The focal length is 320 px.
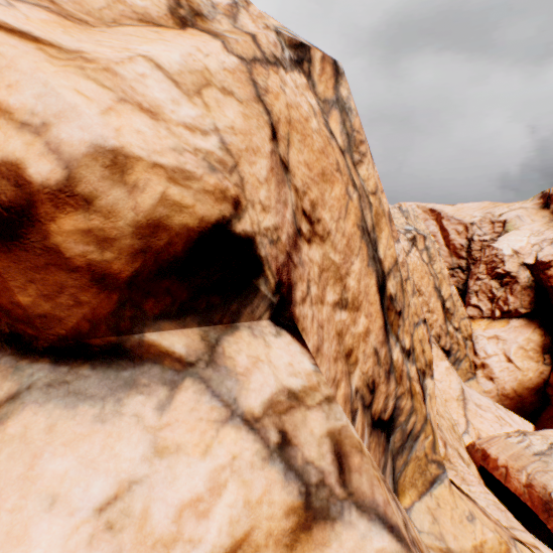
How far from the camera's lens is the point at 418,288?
1192 inches

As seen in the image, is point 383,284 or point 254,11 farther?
point 383,284

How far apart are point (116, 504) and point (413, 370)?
10.8 metres

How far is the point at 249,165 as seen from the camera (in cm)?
442

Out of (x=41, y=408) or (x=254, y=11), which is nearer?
(x=41, y=408)

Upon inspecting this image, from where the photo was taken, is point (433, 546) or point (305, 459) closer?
point (305, 459)

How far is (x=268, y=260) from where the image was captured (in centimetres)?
449

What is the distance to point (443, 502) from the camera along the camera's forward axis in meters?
11.1

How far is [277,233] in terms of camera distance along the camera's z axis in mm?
4843

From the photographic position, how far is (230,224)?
384 cm

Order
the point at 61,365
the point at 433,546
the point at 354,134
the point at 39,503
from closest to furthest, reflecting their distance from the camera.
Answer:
the point at 39,503 < the point at 61,365 < the point at 354,134 < the point at 433,546

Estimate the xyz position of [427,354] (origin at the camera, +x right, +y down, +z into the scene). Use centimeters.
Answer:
(613, 310, 1284)

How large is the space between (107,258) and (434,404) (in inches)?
518

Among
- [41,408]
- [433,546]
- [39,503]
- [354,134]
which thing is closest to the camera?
[39,503]

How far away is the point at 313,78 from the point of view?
7.78 metres

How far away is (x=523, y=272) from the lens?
36193 mm

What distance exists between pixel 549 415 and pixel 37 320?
42078 millimetres

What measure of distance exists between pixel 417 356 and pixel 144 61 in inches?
474

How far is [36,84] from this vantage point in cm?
273

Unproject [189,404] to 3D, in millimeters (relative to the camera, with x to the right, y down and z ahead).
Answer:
(-855, 1269, 3346)

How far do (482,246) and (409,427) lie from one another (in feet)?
140

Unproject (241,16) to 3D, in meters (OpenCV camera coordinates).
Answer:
(-0.70, -5.25, 6.31)

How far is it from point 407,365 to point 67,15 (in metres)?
11.7
